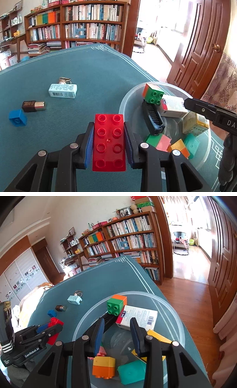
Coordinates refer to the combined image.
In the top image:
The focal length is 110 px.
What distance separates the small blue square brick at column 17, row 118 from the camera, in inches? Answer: About 5.3 in from the camera.
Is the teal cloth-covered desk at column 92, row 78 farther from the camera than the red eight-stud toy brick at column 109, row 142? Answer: Yes.
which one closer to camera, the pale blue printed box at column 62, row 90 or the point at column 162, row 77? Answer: The pale blue printed box at column 62, row 90 sits closer.
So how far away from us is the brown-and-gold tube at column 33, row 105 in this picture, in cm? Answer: That's 17.4 cm.
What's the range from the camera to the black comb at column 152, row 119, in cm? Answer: Roughly 17.5 cm.
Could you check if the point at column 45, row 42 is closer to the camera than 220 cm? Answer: Yes.
